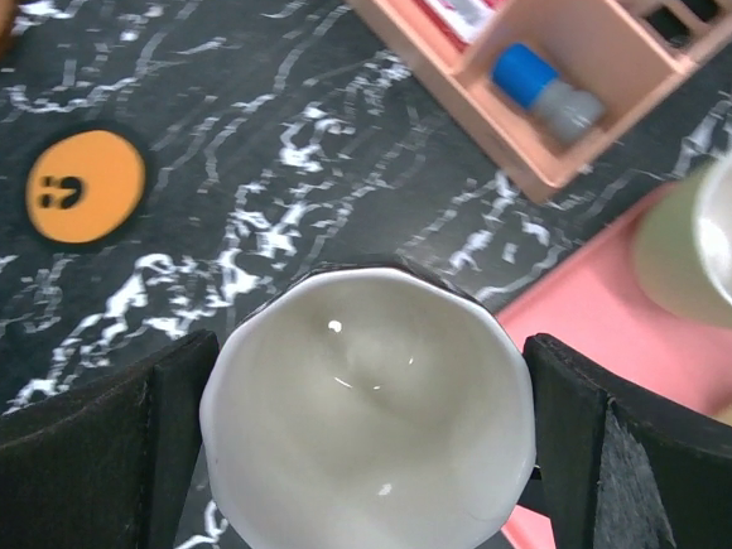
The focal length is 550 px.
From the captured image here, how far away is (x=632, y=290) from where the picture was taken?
1.010 ft

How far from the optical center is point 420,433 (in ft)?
0.547

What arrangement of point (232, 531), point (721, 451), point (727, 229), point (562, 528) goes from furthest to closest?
point (232, 531) > point (727, 229) > point (562, 528) > point (721, 451)

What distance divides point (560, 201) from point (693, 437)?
0.870 ft

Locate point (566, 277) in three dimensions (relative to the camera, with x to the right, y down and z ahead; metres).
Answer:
(0.117, 0.002, 0.312)

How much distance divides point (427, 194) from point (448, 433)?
0.192 metres

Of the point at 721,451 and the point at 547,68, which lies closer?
the point at 721,451

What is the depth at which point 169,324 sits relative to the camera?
33.8 cm

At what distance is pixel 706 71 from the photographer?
317mm

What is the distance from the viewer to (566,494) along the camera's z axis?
111 millimetres

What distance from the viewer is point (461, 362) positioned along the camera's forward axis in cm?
16.0

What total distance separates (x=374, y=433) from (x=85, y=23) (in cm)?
33.9

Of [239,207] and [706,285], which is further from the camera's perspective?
[239,207]

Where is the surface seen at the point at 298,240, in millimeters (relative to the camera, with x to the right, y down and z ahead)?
(-40, -20, 334)

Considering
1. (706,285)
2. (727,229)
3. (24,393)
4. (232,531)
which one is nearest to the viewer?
(706,285)

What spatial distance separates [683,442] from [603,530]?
0.097ft

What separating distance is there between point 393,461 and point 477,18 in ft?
0.784

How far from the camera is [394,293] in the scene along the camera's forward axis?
0.155 metres

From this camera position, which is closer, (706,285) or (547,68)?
(706,285)

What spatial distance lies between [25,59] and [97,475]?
1.207 ft

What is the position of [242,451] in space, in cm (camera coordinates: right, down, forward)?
(-3.1, 4.4, 13.9)

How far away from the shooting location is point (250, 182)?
1.117 feet

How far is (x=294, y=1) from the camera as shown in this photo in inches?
13.71
